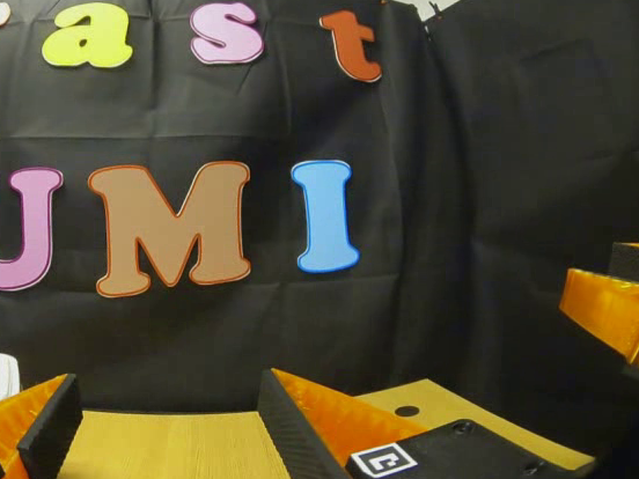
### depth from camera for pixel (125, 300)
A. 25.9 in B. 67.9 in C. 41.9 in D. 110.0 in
A.

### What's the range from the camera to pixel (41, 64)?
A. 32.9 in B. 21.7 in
B.

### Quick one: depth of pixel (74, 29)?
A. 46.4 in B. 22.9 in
B.

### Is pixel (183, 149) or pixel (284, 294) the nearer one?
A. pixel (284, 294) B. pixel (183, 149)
B.

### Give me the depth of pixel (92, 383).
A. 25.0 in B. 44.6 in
A.

